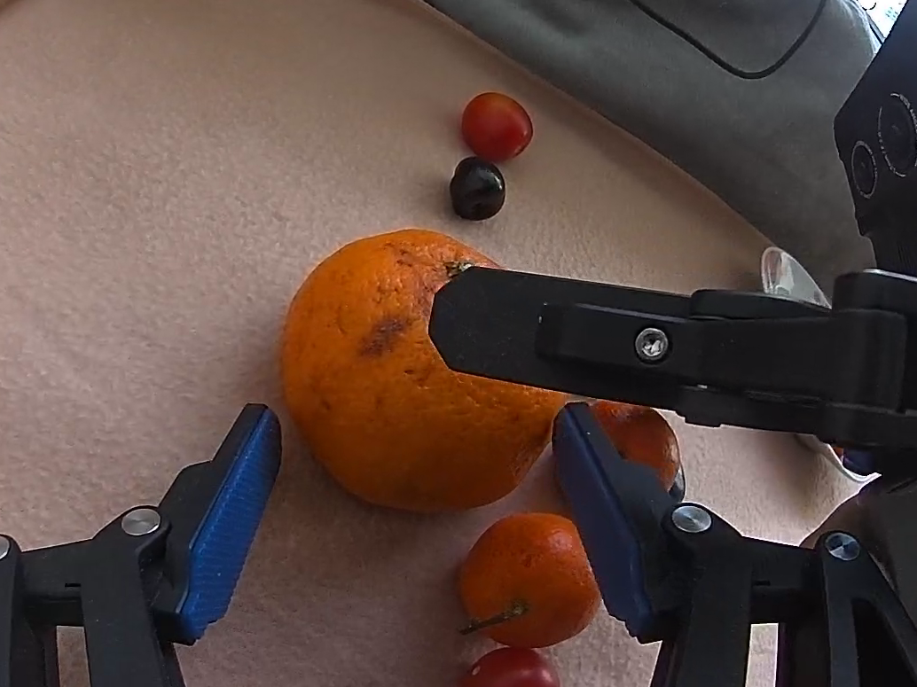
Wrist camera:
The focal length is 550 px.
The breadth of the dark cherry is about 2.2 cm.
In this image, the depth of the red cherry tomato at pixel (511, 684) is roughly 10.2 cm.
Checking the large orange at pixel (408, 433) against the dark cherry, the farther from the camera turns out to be the dark cherry.
